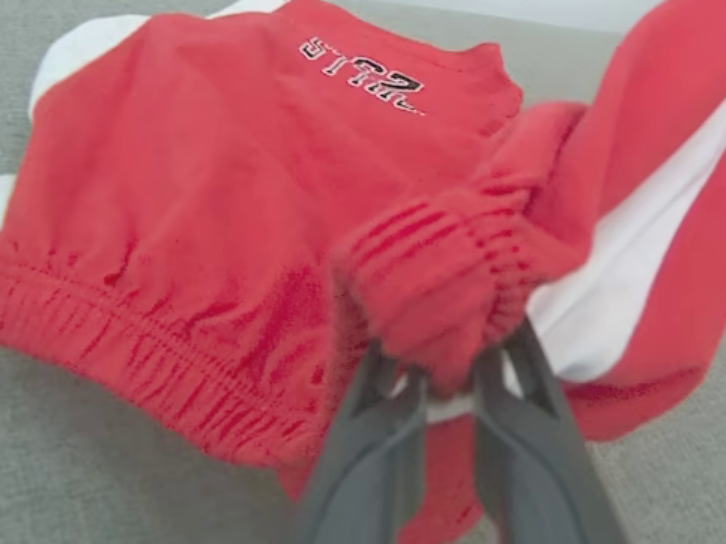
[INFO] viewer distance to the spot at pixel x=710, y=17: 4.4 in
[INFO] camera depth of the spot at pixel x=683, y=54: 4.3 in
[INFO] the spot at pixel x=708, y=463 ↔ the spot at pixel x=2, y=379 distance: 8.1 in
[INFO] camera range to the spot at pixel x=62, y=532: 6.5 in
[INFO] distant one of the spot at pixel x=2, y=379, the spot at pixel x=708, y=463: the spot at pixel x=708, y=463
